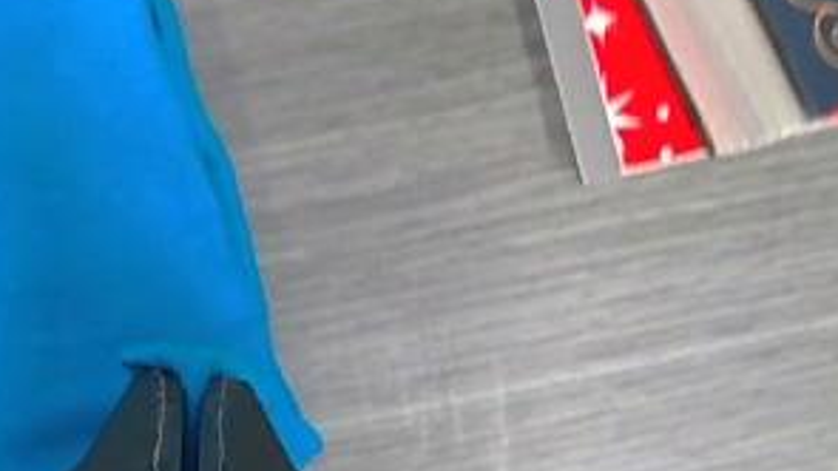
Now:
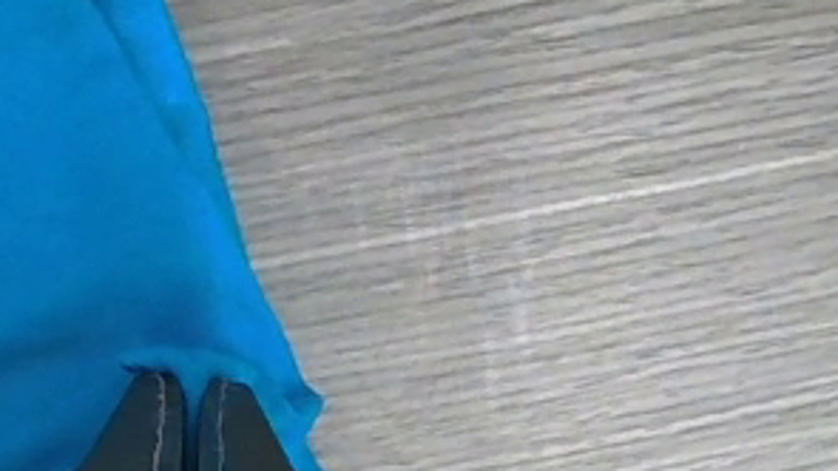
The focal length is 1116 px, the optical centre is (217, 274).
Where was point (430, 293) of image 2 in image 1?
[424, 457]
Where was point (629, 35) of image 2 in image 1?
[580, 244]
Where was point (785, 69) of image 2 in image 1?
[711, 269]
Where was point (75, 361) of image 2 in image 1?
out of view
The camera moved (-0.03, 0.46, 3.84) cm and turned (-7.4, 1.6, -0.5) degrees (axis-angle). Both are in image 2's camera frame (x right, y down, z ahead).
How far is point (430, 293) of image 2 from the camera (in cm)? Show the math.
Same point in image 1: (424, 457)
Lens distortion: small
Corrected for the turn = (424, 457) rotated by (7.4, -1.6, 0.5) degrees = (389, 312)
Parallax in x = 389 - 430 = -41 px
Pixels from centre = 389 - 217 = 172 px
Depth = (focal length × move right - pixels from centre × move ahead) / parallax = (1116 × (-0.03) - 172 × 3.84) / (-41) = (-33.48 - 660.48) / (-41) = -693.96 / (-41) = 16.9 cm
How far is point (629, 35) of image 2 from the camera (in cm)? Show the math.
Same point in image 1: (580, 244)
Lens distortion: small
Corrected for the turn = (580, 244) rotated by (7.4, -1.6, 0.5) degrees = (551, 102)
Parallax in x = 551 - 629 = -78 px
Pixels from centre = 551 - 217 = 334 px
Depth = (focal length × move right - pixels from centre × move ahead) / parallax = (1116 × (-0.03) - 334 × 3.84) / (-78) = (-33.48 - 1282.56) / (-78) = -1316.04 / (-78) = 16.9 cm
